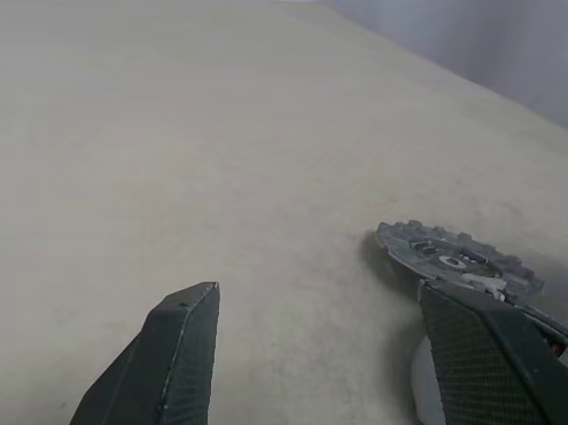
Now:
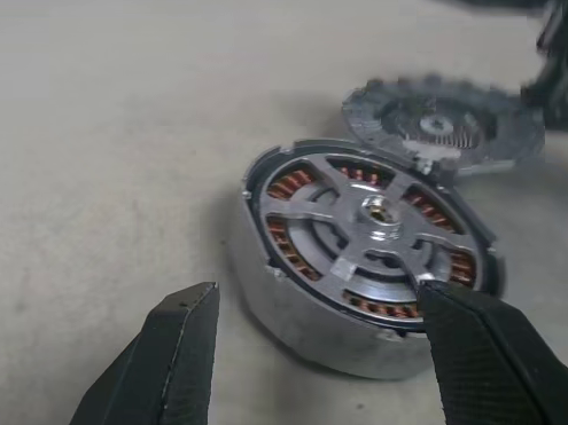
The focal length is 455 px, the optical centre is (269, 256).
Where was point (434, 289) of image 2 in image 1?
on the gripper
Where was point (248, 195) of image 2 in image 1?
moved
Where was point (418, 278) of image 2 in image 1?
hidden
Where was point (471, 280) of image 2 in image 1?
hidden
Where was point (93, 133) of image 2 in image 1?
[157, 239]
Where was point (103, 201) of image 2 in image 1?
hidden
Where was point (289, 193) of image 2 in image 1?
moved
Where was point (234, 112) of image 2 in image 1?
[274, 213]
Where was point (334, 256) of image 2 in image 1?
moved
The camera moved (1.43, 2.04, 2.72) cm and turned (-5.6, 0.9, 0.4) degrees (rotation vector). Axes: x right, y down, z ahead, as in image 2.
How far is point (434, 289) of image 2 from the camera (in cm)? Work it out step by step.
Same point in image 1: it moves with the camera, so can't triangulate
Estimated depth ≈ 10.7 cm
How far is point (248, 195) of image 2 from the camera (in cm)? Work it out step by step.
Same point in image 1: it moved, so can't triangulate
Estimated depth ≈ 12.9 cm
